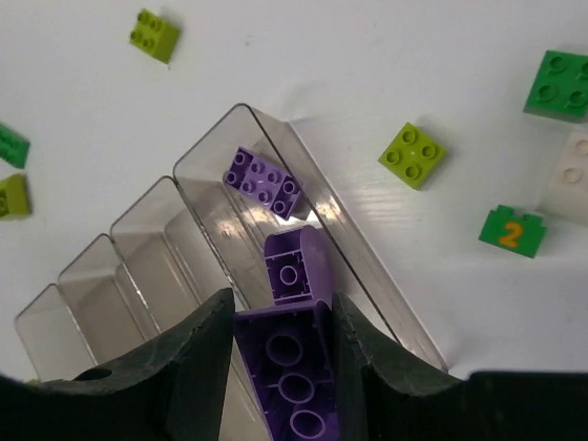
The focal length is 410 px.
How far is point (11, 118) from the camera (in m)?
0.459
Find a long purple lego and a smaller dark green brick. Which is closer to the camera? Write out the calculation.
Long purple lego: pixel (296, 254), depth ≈ 28.0 cm
Smaller dark green brick: pixel (2, 141), depth ≈ 45.4 cm
Compare the depths: 28.0 < 45.4
Closer to the camera: long purple lego
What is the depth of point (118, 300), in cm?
41.2
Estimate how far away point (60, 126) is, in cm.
42.7
